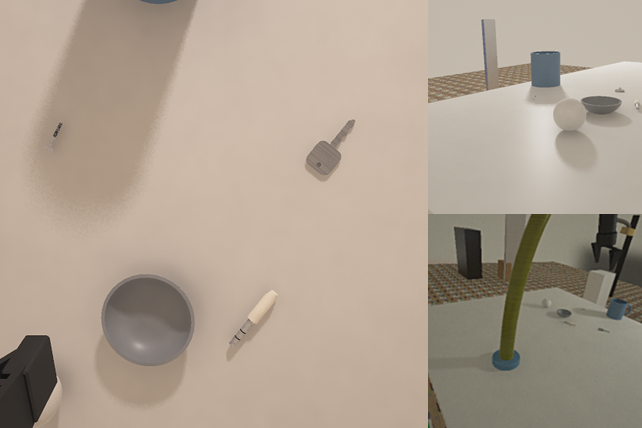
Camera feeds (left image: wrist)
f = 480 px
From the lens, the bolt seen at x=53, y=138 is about 16.5 inches away.
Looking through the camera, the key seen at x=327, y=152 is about 15.4 inches away.
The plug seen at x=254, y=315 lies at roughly 16.1 inches from the camera.
